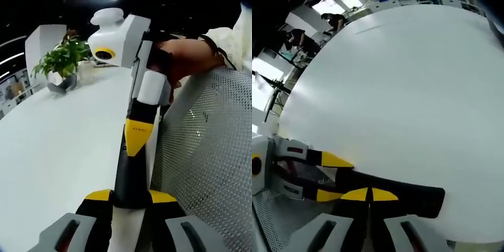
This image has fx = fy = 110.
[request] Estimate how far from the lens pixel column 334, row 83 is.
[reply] Maybe 28.6 centimetres.
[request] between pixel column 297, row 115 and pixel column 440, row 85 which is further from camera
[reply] pixel column 297, row 115
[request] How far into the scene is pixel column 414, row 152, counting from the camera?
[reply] It's 12.9 centimetres away.
